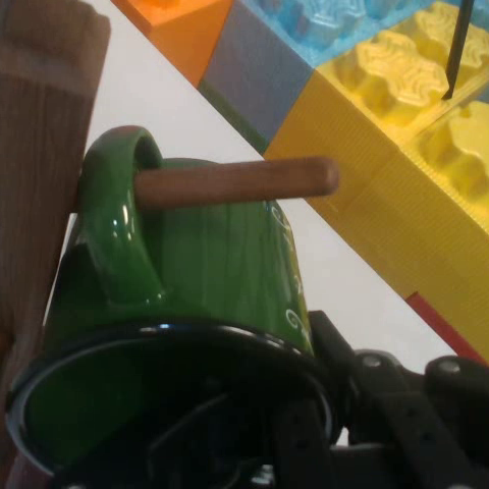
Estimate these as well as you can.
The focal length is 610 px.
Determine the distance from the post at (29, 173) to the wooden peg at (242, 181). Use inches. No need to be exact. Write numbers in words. Two inches
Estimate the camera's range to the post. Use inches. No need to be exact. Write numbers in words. Five inches
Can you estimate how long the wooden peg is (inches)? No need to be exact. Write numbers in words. Two inches
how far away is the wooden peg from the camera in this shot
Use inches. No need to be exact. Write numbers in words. Five inches
